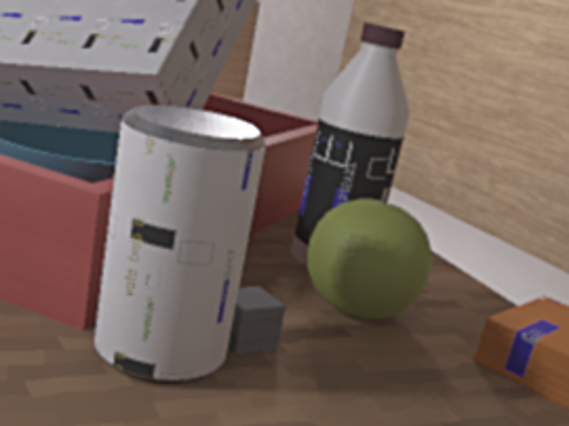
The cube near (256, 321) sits 15.3 inches from the camera.
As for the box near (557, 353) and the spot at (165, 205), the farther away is the box near (557, 353).
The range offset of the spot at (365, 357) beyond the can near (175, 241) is 3.7 inches.
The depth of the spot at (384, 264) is 17.0 inches.
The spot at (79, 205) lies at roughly 14.5 inches from the camera.
